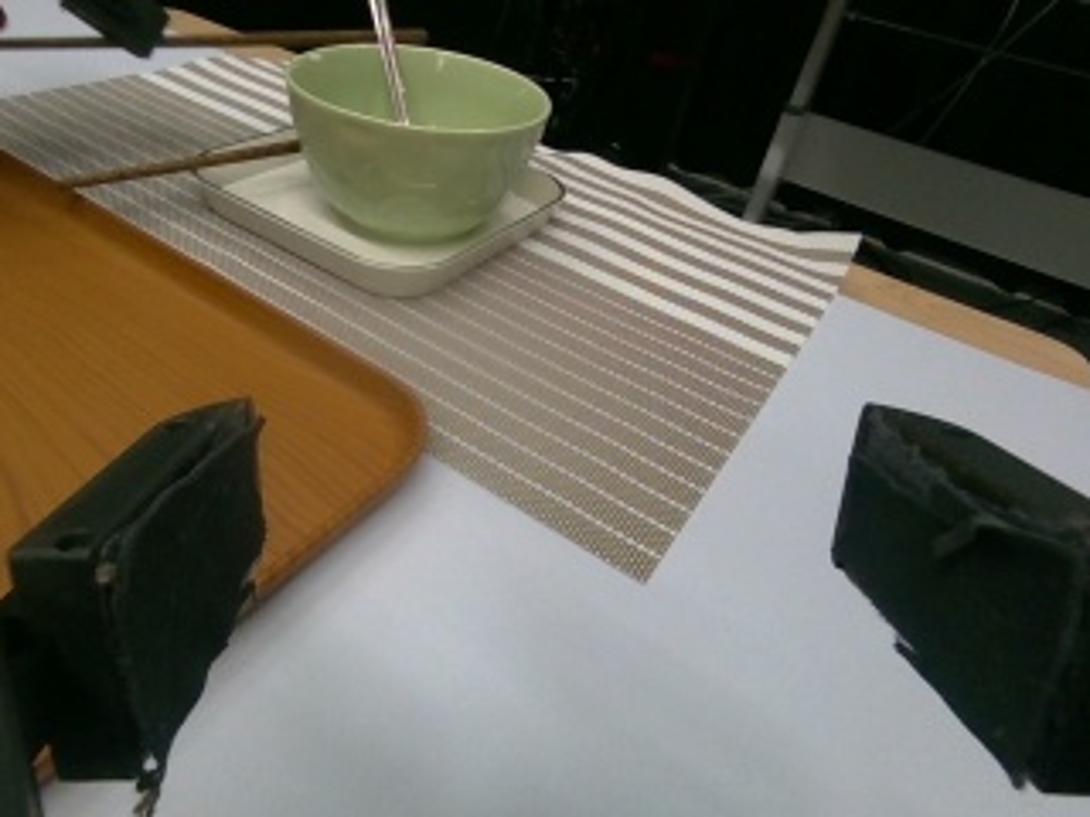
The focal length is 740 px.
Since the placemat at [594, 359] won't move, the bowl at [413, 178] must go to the right in the image to meet it.
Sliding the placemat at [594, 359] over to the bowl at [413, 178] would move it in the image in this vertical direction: up.
